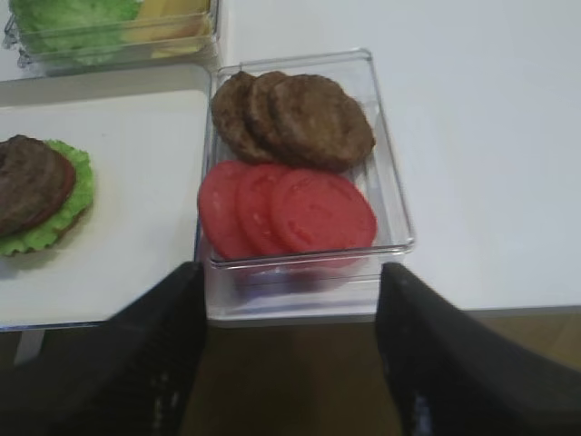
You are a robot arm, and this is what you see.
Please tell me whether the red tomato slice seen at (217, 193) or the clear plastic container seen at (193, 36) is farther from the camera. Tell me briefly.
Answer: The clear plastic container.
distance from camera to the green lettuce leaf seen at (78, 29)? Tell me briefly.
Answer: Close to 43.7 cm.
